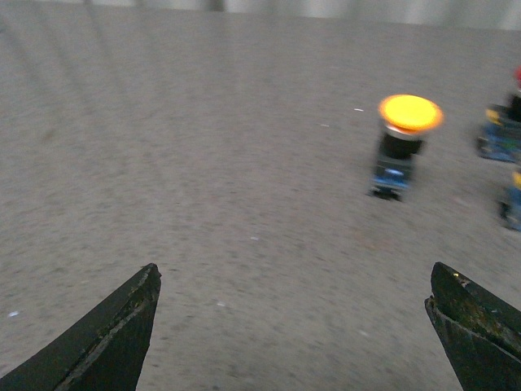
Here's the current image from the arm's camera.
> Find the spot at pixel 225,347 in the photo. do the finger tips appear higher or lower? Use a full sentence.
The finger tips are higher in the photo.
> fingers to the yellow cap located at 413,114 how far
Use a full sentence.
Measured from the fingertips, the yellow cap located at 413,114 is 18.4 cm away.
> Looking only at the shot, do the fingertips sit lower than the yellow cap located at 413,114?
Yes.
